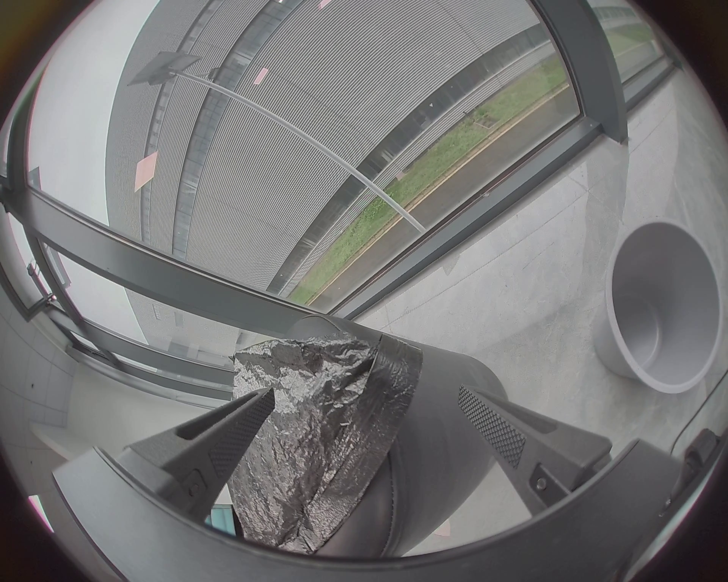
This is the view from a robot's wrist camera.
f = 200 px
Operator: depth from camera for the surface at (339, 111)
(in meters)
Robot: Approximately 0.334 m.
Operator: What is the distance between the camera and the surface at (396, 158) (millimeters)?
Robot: Approximately 435 mm.
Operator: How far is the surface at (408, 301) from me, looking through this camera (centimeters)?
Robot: Approximately 68.1 cm.
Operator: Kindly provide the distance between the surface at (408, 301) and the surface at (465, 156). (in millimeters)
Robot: Approximately 490 mm.
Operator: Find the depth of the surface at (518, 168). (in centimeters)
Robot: Approximately 44.1 cm.
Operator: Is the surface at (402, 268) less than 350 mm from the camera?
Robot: No.
